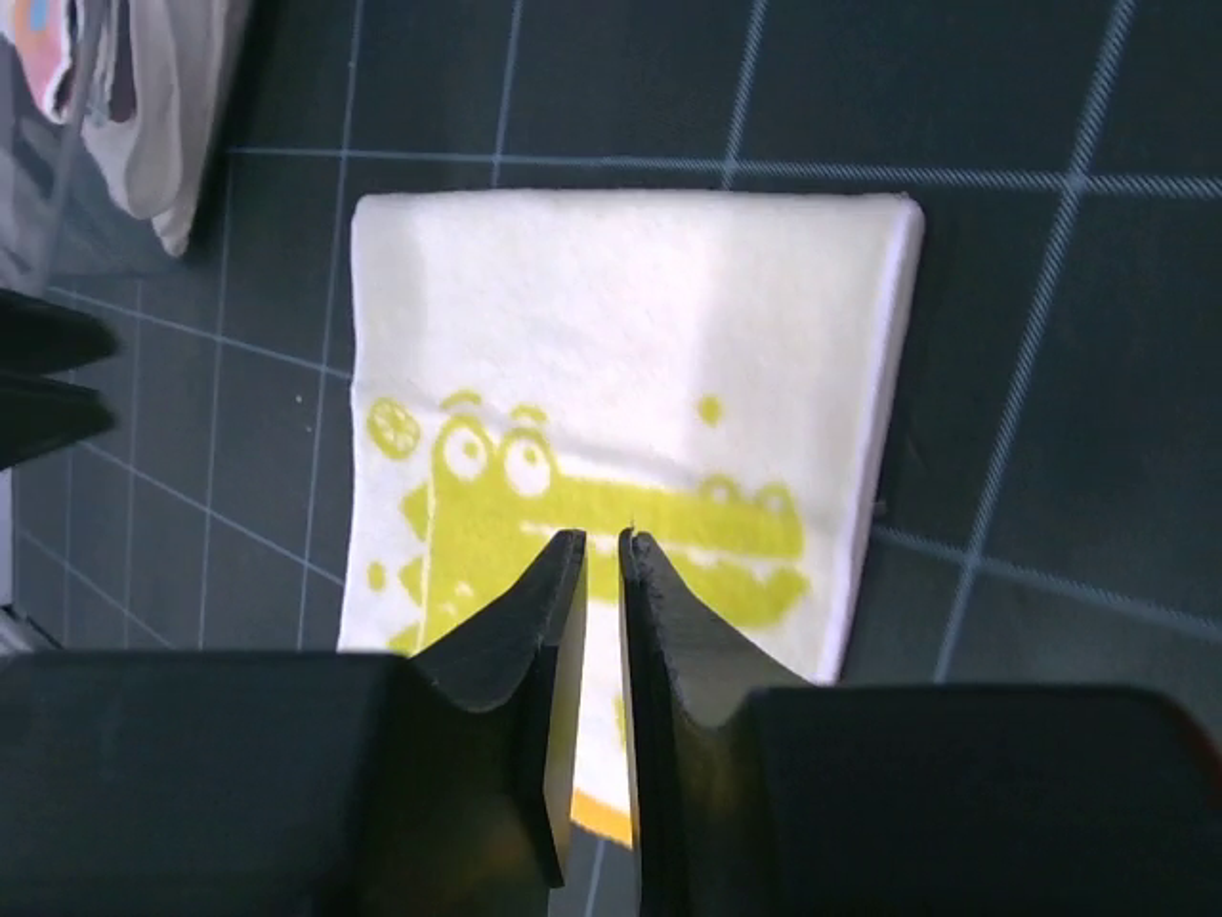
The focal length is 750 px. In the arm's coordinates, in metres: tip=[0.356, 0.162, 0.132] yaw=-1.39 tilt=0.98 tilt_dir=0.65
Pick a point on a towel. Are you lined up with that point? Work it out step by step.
Towel: pixel (663, 363)
Where the gripper would land if it went straight down: (801, 503)
Gap right in the picture ~ -0.052 m
Gap up in the picture ~ 0.047 m
Picture right, in the arm's axes = (cos(yaw), sin(yaw)) = (cos(-1.39), sin(-1.39)) = (0.180, -0.984)
Picture up, in the arm's axes = (-sin(yaw), cos(yaw)) = (0.984, 0.180)
Move = gap right * picture right + gap up * picture up = -0.052 * (0.180, -0.984) + 0.047 * (0.984, 0.180) = (0.037, 0.060) m
New position = tip + move = (0.356, 0.162) + (0.037, 0.060) = (0.393, 0.222) m
Distance to move = sqrt(0.037**2 + 0.060**2) = 0.070 m
Lined up (within 0.02 m)? 0.070 >= 0.02, so no
